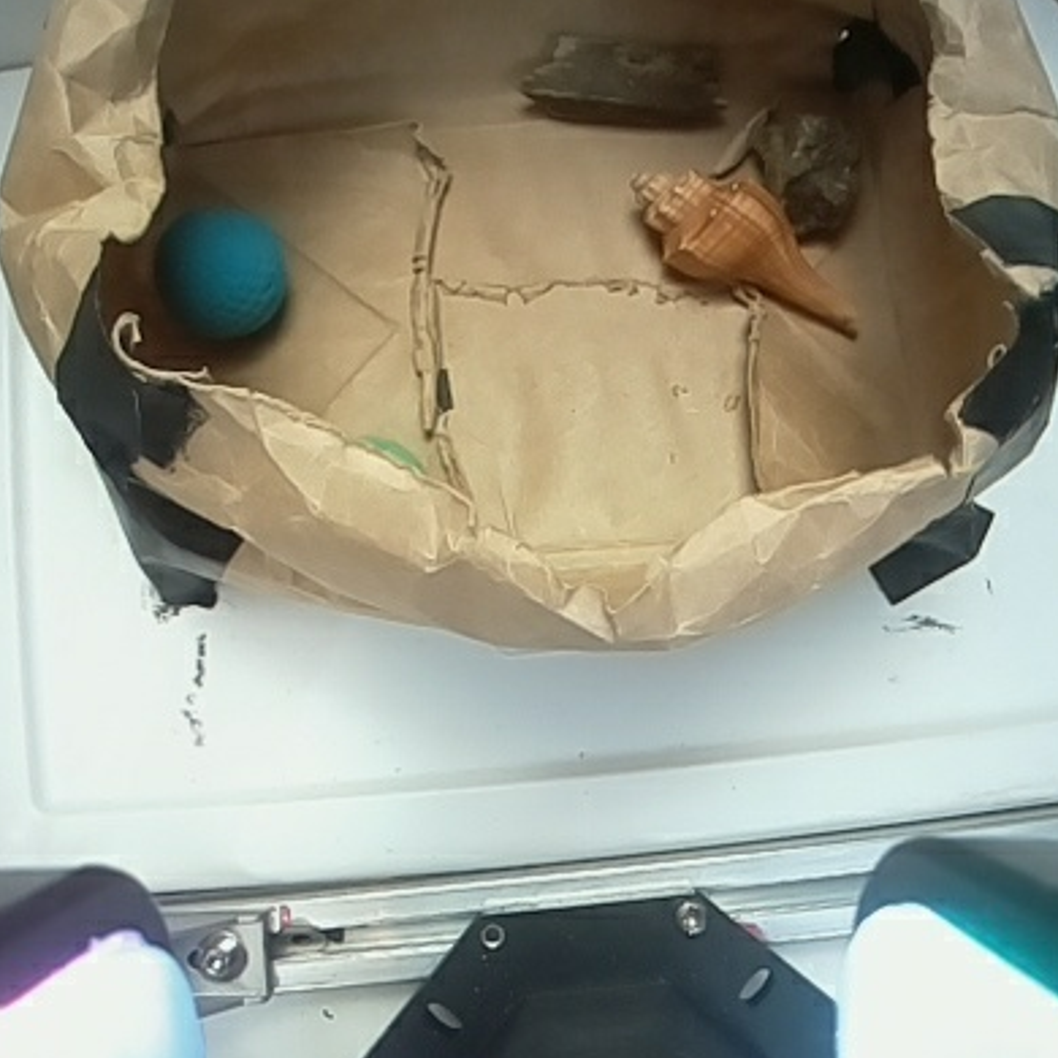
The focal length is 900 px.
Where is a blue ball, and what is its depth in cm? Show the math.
Pixel: (221, 256)
Edge pixels: (222, 210), (222, 340)
Size in pixels = 340 - 210 = 130 px
True size ≈ 4.0 cm
Distance = focal length * true size / size in pixels = 900 * 4.0 / 130 = 27.7 cm
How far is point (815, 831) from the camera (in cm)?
28.7
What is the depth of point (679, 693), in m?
0.291
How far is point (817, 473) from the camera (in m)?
0.284
